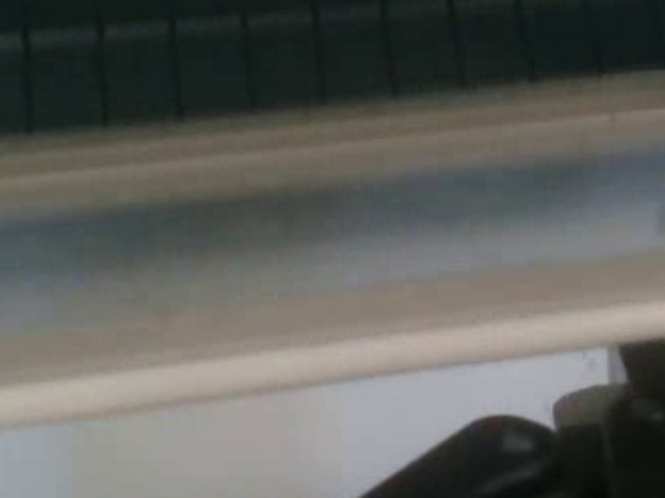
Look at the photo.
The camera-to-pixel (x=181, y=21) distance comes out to 0.44 m.
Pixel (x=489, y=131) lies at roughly 0.38 m from the camera.
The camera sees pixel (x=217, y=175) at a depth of 0.39 m.
